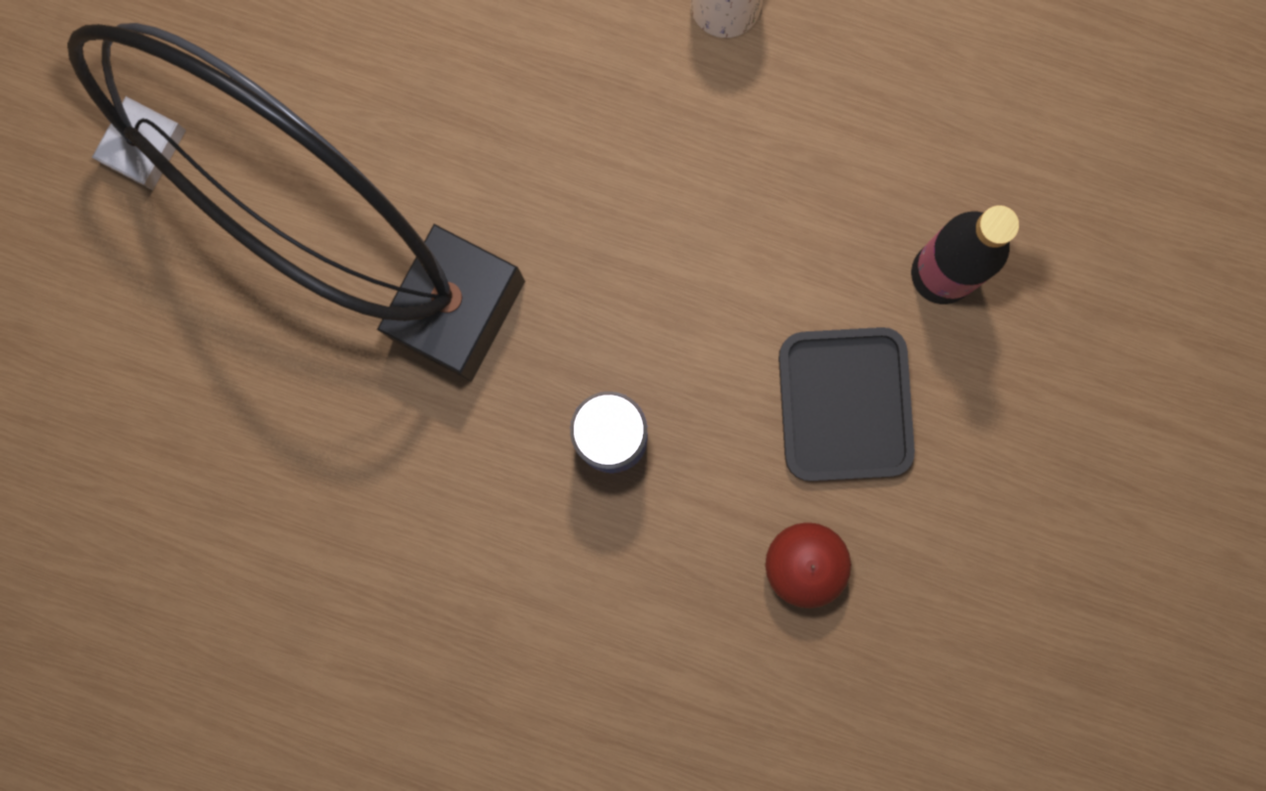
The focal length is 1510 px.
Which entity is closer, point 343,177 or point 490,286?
point 343,177

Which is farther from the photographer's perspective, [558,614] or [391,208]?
[558,614]

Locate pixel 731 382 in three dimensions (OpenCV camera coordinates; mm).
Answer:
(92, -12, 1407)

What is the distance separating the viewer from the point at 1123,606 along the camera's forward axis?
138.5 cm

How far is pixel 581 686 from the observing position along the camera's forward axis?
1385mm

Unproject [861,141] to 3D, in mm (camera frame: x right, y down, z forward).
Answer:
(216, -240, 1424)

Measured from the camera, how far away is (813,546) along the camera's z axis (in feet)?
4.348

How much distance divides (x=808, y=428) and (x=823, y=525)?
9.7 cm

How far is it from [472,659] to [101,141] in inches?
23.29

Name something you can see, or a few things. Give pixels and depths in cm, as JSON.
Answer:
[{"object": "can", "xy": [609, 431], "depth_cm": 128.2}]

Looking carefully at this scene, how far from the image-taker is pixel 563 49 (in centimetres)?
143.5

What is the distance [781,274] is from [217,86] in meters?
0.546

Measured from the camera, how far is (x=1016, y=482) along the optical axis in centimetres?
139.5

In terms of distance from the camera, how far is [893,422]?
1398mm

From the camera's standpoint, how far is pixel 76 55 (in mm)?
1240

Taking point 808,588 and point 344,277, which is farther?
point 344,277

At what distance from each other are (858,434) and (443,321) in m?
0.395

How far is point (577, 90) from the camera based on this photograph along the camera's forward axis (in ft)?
4.697
